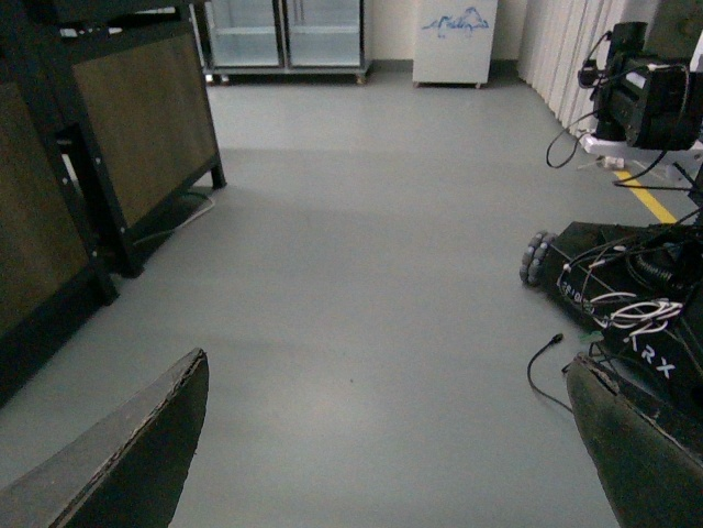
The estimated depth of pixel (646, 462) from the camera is 7.6 centimetres.
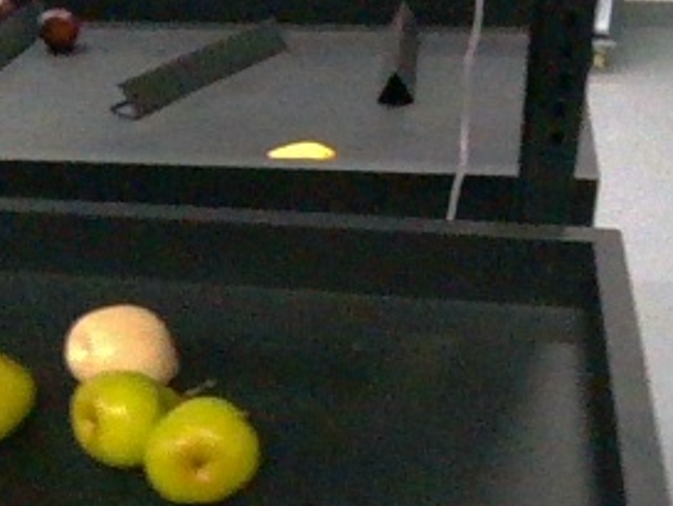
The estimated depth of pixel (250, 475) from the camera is 69.7 centimetres.
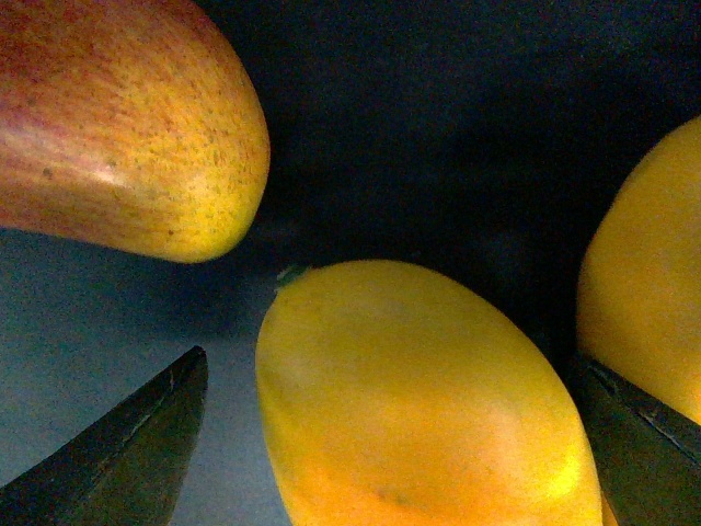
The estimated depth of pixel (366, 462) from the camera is 6.9 centimetres.
